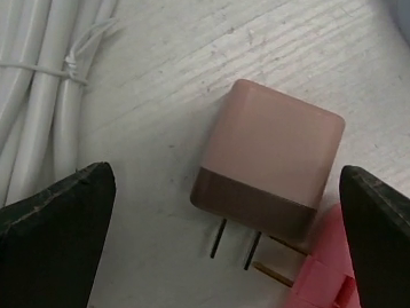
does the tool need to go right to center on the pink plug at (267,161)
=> yes
